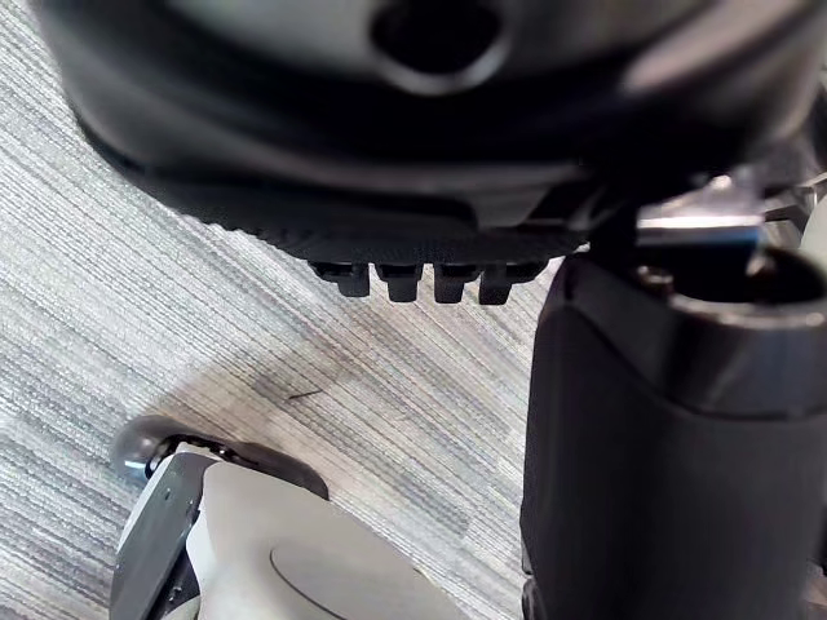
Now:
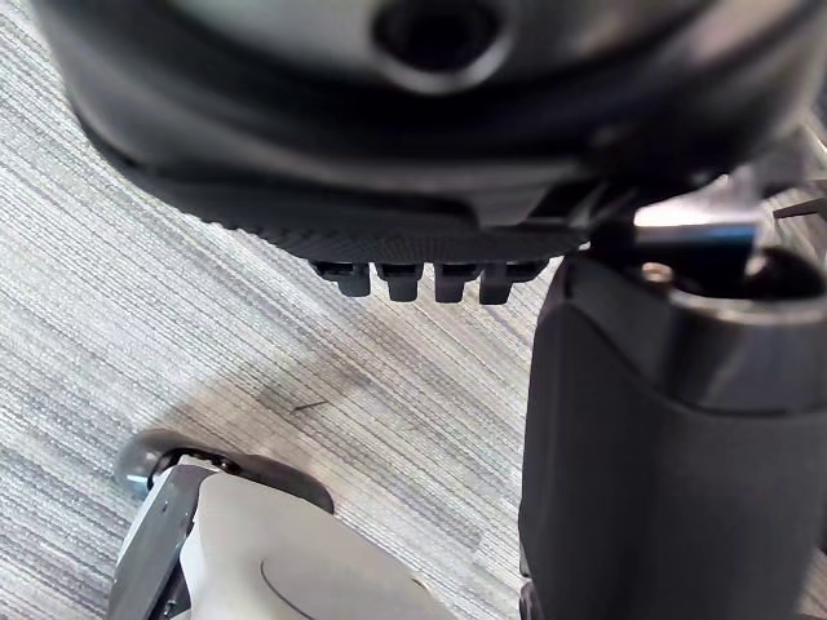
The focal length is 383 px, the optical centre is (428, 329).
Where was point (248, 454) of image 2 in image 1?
[243, 441]
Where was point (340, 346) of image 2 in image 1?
[335, 336]
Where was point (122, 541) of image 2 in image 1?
[119, 528]
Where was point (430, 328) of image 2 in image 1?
[424, 321]
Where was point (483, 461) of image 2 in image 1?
[472, 451]
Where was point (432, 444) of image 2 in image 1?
[423, 434]
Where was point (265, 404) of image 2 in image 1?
[260, 393]
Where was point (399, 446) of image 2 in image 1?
[392, 435]
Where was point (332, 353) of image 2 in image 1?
[327, 343]
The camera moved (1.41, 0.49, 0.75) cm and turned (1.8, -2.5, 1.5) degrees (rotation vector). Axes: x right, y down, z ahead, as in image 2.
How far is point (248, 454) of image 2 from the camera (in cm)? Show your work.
Same point in image 1: (243, 441)
Lens distortion: small
Corrected for the turn = (243, 441) rotated by (-1.8, 2.5, -1.5) degrees = (265, 456)
Shift in x = 265 − 248 = 17 px
Pixels from centre = 265 − 428 = -163 px
Depth = (focal length × move right − pixels from centre × move ahead) / shift = (383 × 1.41 − (-163) × 0.75) / 17 = (540.03 − (-122.25)) / 17 = 662.28 / 17 = 39.0 cm
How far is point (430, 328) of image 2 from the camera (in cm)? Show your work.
Same point in image 1: (424, 321)
Lens distortion: small
Corrected for the turn = (424, 321) rotated by (-1.8, 2.5, -1.5) degrees = (441, 333)
Shift in x = 441 − 430 = 11 px
Pixels from centre = 441 − 428 = 13 px
Depth = (focal length × move right − pixels from centre × move ahead) / shift = (383 × 1.41 − 13 × 0.75) / 11 = (540.03 − 9.75) / 11 = 530.28 / 11 = 48.2 cm
